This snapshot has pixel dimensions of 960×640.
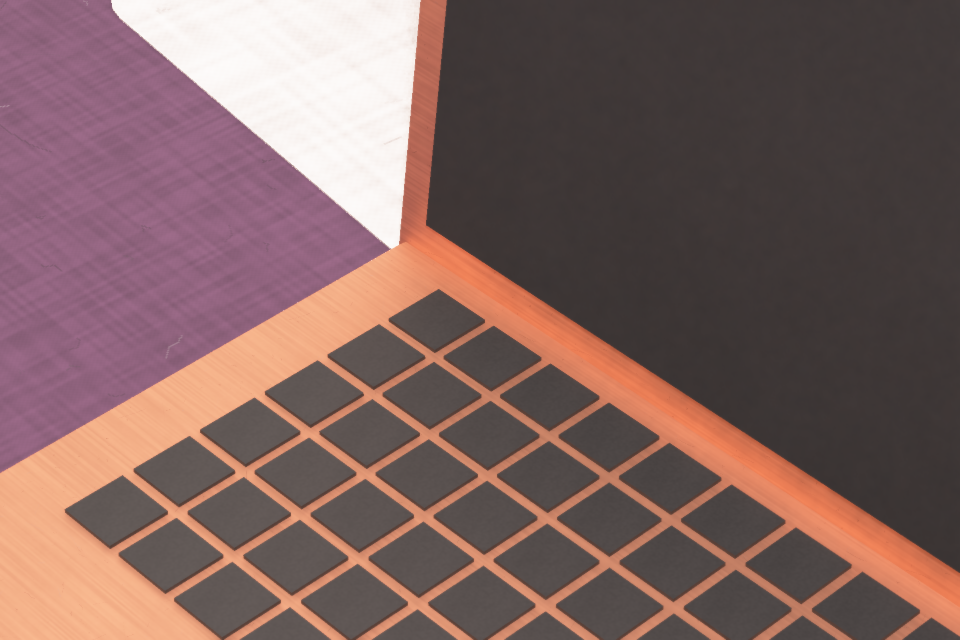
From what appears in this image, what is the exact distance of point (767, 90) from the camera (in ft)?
2.045

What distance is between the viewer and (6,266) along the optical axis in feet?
2.448

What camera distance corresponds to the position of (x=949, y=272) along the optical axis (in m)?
0.603

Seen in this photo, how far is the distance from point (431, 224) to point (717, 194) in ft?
0.325

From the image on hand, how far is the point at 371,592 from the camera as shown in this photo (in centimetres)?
63.7

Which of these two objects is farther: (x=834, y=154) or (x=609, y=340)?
(x=609, y=340)

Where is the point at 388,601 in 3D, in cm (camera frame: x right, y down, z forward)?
(-1.9, 5.9, 63.5)

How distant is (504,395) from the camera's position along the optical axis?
68.6 centimetres

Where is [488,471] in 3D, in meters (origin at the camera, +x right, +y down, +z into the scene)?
(0.002, 0.034, 0.668)

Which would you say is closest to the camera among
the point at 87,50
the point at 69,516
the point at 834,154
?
the point at 834,154

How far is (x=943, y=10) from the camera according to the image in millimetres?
581

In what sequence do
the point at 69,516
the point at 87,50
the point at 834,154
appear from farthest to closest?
1. the point at 87,50
2. the point at 69,516
3. the point at 834,154

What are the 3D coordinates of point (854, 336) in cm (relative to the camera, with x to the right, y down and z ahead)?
(7.8, 0.3, 62.9)

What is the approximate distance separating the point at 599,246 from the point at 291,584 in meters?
0.106

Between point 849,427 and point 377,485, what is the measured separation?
105 mm

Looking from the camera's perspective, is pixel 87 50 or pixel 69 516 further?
pixel 87 50

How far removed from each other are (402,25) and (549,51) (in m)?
0.163

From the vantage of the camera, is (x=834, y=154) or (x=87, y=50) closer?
(x=834, y=154)

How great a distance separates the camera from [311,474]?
666 millimetres

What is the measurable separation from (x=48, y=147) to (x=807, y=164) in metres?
0.243

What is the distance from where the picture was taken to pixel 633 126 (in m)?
0.657

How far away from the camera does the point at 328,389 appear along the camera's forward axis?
688mm

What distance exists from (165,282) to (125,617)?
129 mm
